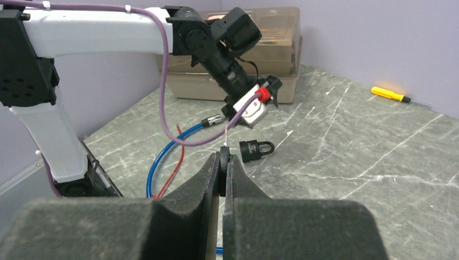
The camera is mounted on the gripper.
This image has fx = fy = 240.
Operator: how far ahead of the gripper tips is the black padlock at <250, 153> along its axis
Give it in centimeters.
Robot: Roughly 25.4 cm.
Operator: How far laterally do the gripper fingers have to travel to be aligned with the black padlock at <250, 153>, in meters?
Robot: 0.048 m to the right.
